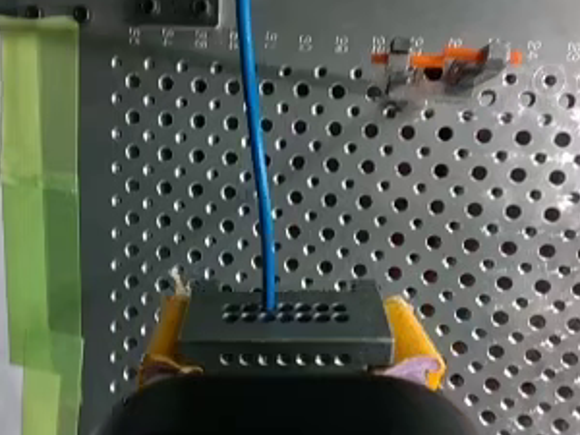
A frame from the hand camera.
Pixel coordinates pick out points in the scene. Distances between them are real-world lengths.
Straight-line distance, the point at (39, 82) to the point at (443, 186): 245 mm.
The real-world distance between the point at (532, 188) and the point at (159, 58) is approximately 221 mm.
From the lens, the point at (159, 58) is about 337 mm away.
